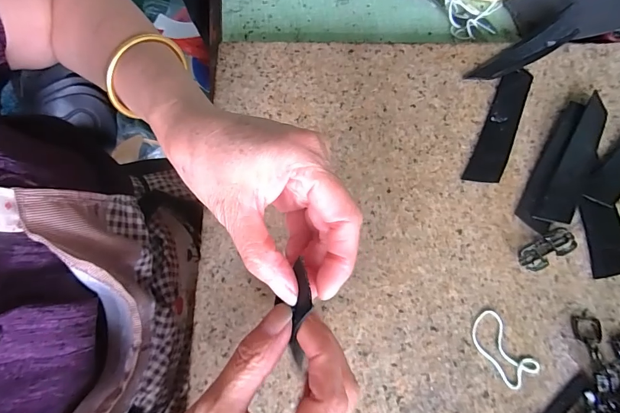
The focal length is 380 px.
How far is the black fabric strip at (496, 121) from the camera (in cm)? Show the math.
Opposite edges: (523, 69), (478, 182)
Real size ~ 10.0 cm
Size in pixels = sqrt((523 - 478)**2 + (182 - 69)**2) = 122 px
Distance = focal length * real size / size in pixels = 380 * 10.0 / 122 = 31.1 cm
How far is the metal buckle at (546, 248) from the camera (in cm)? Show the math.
Opposite edges: (519, 265), (572, 233)
Real size ~ 4.6 cm
Size in pixels = sqrt((572 - 519)**2 + (265 - 233)**2) = 62 px
Distance = focal length * real size / size in pixels = 380 * 4.6 / 62 = 28.2 cm
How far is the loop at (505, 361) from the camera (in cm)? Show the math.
Opposite edges: (480, 311), (534, 376)
Real size ~ 5.9 cm
Size in pixels = sqrt((534 - 480)**2 + (376 - 311)**2) = 85 px
Distance = focal length * real size / size in pixels = 380 * 5.9 / 85 = 26.4 cm
